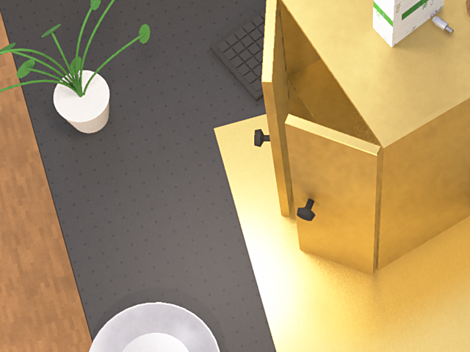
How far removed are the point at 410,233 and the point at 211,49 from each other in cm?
50.0

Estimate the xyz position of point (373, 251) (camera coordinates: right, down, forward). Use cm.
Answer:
(21.3, 11.7, 230.0)

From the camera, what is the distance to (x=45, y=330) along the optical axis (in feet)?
10.630

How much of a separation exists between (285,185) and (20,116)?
1.233 m

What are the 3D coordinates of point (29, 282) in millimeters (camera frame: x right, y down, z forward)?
(-450, 234, 3280)

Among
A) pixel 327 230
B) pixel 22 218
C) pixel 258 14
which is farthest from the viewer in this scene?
pixel 22 218

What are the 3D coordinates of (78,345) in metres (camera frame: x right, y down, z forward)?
(-0.336, 0.366, 3.222)

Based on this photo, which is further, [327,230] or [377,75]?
[327,230]

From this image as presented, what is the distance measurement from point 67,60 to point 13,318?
849 millimetres

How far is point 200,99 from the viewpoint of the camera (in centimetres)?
256.1

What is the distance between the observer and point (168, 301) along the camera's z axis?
244.1 cm

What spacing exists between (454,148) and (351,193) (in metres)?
0.156

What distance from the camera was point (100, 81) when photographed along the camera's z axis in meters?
2.494

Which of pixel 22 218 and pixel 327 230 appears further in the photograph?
pixel 22 218

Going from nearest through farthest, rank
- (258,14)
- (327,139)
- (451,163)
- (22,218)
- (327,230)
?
(327,139), (451,163), (327,230), (258,14), (22,218)

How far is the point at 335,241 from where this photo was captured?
2.331m

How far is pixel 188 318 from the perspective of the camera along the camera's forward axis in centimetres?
241.1

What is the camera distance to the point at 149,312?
2.421 meters

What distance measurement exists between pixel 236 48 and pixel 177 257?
15.02 inches

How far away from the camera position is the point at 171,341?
7.918 feet

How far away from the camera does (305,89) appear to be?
7.369 ft

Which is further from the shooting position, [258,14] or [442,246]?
[258,14]

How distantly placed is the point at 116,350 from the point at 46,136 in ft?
1.320
